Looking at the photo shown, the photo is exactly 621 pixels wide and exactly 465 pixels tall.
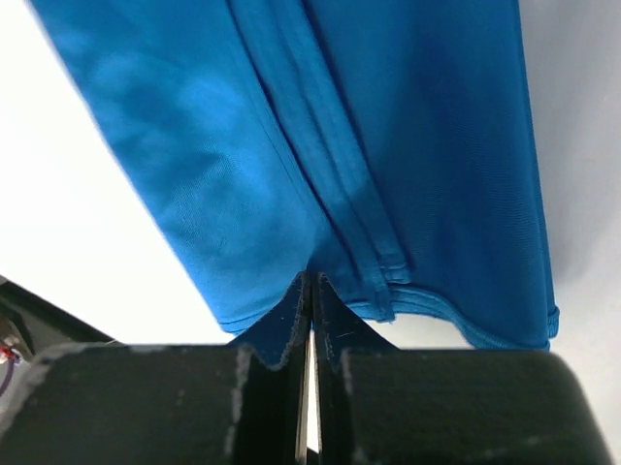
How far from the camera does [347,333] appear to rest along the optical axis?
3.29 inches

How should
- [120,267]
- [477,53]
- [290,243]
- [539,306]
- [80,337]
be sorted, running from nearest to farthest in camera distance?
[477,53], [539,306], [290,243], [120,267], [80,337]

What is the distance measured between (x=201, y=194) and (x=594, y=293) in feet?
0.498

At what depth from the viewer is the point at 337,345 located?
7.6 cm

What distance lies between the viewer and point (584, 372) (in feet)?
0.475

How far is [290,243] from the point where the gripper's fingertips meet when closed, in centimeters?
1.5

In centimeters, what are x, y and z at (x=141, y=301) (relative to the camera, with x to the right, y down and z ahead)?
(-12.5, 5.3, 27.2)

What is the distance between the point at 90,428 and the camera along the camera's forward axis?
2.9cm

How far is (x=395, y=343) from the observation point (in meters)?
0.174

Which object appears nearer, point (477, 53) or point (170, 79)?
point (477, 53)

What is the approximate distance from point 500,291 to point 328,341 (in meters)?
0.075

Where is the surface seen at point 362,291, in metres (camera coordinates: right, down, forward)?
(0.020, 0.024, 0.150)

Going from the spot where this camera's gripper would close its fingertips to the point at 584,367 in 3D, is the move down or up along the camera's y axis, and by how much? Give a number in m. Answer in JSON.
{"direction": "down", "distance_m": 0.037}

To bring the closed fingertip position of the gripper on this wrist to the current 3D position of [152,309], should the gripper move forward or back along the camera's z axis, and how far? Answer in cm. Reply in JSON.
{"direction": "forward", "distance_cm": 12.0}

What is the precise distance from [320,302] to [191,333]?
188mm

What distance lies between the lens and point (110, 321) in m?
0.313

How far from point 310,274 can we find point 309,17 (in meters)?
0.083

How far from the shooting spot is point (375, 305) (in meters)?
0.150

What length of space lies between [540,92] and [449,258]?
5.8 cm

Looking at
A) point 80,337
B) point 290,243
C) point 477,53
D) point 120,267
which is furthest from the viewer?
point 80,337

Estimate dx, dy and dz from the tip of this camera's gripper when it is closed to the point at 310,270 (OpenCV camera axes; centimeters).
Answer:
(0.1, 0.0, 0.7)

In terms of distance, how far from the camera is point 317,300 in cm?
10.8

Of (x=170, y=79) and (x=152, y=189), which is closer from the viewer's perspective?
(x=170, y=79)

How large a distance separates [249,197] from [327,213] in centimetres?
3.4

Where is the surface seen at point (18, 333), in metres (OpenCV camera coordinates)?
(-0.336, 0.120, 0.425)

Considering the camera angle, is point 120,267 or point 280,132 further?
point 120,267

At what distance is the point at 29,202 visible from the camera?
27.1cm
